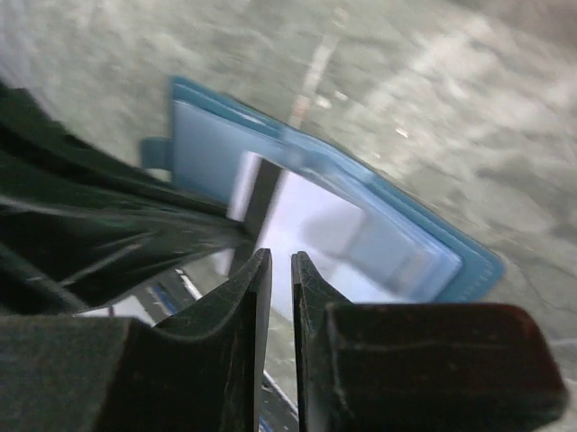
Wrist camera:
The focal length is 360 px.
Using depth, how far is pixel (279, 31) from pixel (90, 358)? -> ~145 millimetres.
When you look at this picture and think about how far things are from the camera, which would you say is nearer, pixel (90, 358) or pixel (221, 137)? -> Pixel (90, 358).
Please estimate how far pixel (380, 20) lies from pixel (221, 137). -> ~85 millimetres.
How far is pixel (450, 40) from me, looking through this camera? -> ~107 millimetres.
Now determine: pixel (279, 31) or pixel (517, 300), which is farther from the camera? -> Pixel (279, 31).
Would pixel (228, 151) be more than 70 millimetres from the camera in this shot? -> Yes.
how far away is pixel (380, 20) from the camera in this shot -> ~118 millimetres.
